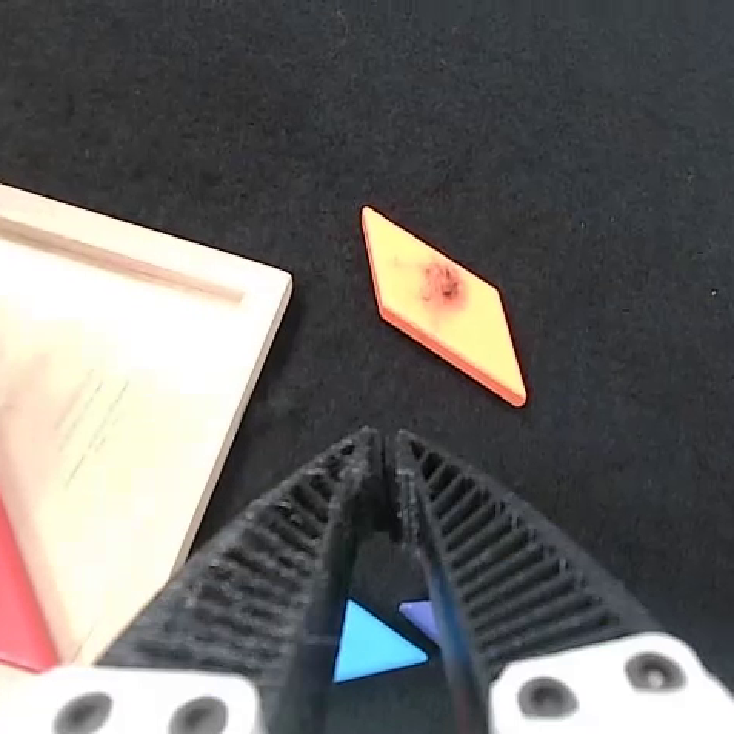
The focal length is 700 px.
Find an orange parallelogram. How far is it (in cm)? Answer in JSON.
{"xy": [442, 305], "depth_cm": 20.1}
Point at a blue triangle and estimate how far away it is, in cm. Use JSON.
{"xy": [371, 642], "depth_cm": 15.8}
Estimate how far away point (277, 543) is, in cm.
10.1
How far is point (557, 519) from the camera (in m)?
0.19
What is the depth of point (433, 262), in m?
0.21
